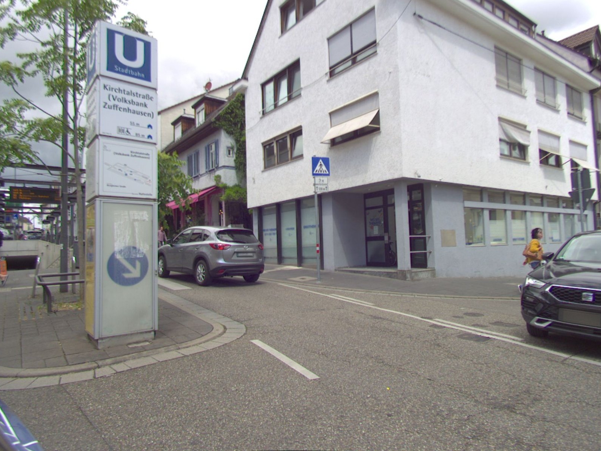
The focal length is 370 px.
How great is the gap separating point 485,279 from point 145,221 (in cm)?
988

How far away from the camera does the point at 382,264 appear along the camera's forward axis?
1344 cm

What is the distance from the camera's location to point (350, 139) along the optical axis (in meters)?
12.4

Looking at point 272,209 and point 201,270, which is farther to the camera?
point 272,209

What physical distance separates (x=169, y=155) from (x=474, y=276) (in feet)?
33.2

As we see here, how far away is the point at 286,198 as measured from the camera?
15.7 m

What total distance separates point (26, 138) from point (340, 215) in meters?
9.61

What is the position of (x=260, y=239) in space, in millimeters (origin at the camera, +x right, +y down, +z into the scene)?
(-1084, 378, 10271)

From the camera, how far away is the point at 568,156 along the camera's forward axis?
17.4 meters

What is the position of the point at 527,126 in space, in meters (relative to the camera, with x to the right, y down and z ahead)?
(9.24, -3.92, 15.30)

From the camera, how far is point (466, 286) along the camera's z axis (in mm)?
9718

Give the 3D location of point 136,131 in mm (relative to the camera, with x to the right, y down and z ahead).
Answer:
(-2168, -1200, 4919)

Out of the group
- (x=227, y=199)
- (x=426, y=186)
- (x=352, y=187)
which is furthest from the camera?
(x=227, y=199)

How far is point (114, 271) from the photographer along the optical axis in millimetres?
12851

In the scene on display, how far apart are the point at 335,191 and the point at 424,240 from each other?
11.6ft

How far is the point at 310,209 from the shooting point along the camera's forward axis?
47.8ft

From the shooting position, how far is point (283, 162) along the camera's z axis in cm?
1539

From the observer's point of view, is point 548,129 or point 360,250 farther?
point 548,129

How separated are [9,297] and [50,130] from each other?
11.6ft

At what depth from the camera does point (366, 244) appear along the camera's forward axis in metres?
14.4

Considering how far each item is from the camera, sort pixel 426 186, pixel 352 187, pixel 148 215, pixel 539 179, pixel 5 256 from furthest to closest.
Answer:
1. pixel 539 179
2. pixel 352 187
3. pixel 426 186
4. pixel 5 256
5. pixel 148 215

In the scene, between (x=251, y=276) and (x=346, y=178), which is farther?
(x=346, y=178)

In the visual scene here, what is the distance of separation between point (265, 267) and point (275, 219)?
612 centimetres
